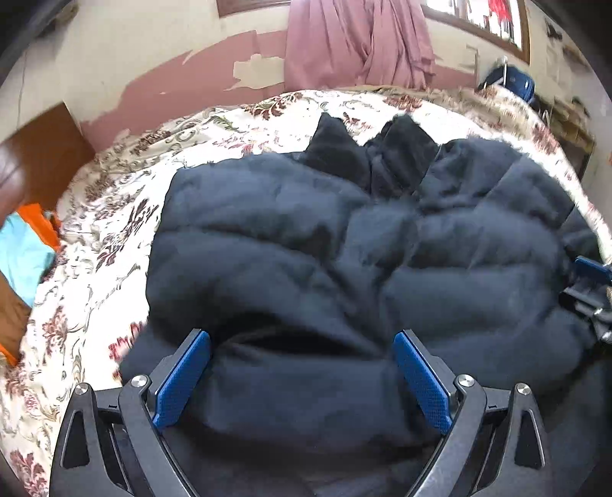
Estimate the distance from the camera to the spot at (370, 233). Measure in mm.
The depth is 165mm.
Depth to the spot at (484, 234), please. Measure in mm.
I'd estimate 149mm.
camera to the spot at (421, 325) distance pls
Measure in mm.
The camera is 124mm from the spot at (421, 325).
Let me check the distance from the spot at (421, 325) to the spot at (145, 108). Measure in mm.
That's roughly 1247mm.
Out of the spot at (186, 151) and the spot at (194, 143), which is closer in?
Looks like the spot at (186, 151).
Compute the depth of the spot at (145, 108) in camera coordinates. Measure in mm.
About 718mm.
